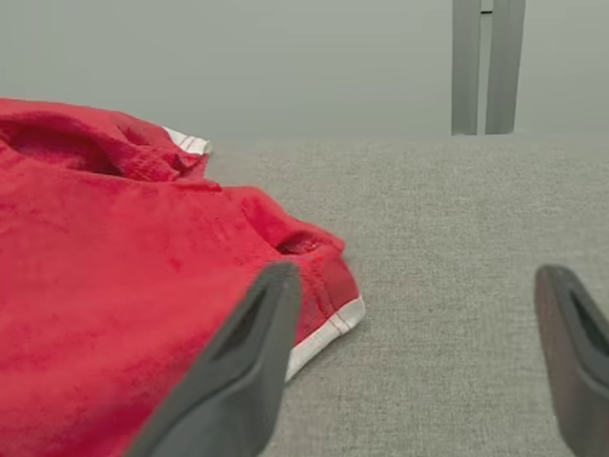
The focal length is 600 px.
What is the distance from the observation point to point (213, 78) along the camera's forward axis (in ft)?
2.413

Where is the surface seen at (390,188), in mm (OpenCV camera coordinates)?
(54, -25, 359)

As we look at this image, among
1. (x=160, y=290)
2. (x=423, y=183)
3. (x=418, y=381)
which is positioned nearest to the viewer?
(x=418, y=381)

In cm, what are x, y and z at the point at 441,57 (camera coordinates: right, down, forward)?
(16.2, -20.0, 68.4)

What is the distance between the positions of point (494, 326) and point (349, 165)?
0.185m

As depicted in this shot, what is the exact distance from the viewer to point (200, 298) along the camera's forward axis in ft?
0.780

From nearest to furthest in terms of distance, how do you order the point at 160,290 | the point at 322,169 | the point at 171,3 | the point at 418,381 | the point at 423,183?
the point at 418,381 < the point at 160,290 < the point at 423,183 < the point at 322,169 < the point at 171,3

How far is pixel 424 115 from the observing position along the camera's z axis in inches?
28.53

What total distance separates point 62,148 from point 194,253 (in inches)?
3.34

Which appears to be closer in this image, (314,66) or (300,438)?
(300,438)

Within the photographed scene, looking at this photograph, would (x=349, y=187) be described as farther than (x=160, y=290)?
Yes

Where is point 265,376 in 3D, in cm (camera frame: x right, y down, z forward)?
(-0.5, 2.1, 8.4)

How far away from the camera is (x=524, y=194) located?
331 mm

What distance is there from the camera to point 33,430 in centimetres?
20.0

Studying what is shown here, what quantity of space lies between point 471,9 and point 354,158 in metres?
0.345

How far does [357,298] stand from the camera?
246 millimetres

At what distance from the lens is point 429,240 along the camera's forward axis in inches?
11.89

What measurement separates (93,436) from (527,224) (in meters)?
0.222

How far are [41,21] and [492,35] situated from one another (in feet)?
1.681

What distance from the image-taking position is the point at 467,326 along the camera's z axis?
0.803ft

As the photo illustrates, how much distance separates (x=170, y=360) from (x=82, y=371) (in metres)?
0.028

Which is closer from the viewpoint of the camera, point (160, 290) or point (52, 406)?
point (52, 406)

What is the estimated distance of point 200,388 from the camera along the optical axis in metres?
0.079
